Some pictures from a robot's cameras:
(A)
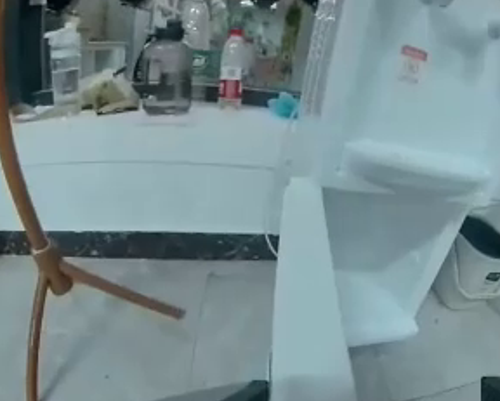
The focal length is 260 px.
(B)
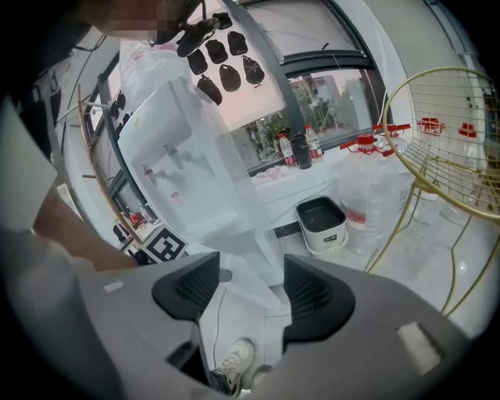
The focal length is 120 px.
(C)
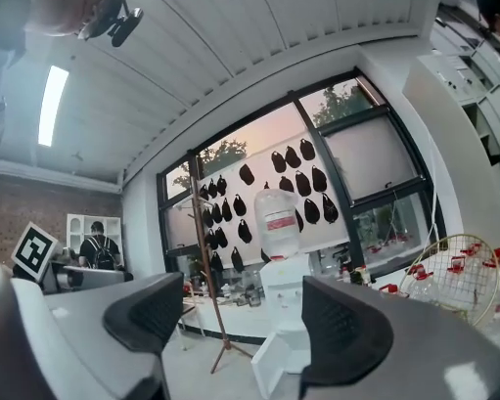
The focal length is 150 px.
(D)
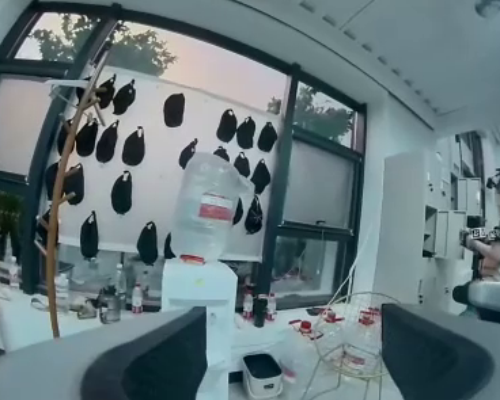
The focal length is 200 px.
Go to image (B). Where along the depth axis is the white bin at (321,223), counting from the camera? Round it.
53 cm

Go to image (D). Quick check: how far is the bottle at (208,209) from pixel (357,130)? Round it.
198 cm

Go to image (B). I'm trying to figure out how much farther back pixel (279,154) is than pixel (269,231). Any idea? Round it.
39 cm

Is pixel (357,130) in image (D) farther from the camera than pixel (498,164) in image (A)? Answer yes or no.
Yes

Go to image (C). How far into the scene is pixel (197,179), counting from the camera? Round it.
215 cm

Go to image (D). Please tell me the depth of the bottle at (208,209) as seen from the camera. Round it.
87 cm

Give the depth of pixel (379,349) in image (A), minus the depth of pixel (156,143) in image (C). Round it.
-162 cm

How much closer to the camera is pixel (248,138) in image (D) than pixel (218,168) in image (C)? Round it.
39 cm

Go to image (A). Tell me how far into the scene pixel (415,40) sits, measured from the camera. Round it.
26 cm

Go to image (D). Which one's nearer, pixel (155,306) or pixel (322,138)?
Pixel (155,306)

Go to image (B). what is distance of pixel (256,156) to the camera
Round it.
94 cm

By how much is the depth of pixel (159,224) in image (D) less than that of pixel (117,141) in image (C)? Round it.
44 cm

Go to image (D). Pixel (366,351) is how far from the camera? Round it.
104 cm

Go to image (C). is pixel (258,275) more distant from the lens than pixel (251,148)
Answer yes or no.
No

